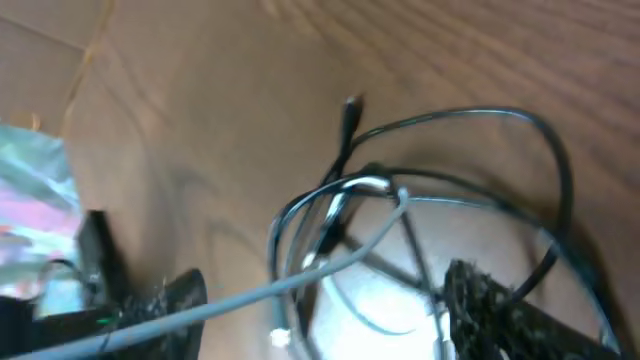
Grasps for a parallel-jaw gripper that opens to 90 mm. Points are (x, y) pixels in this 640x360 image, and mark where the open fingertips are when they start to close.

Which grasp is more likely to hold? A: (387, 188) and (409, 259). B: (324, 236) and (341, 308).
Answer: B

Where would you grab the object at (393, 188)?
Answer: [[301, 250], [322, 308]]

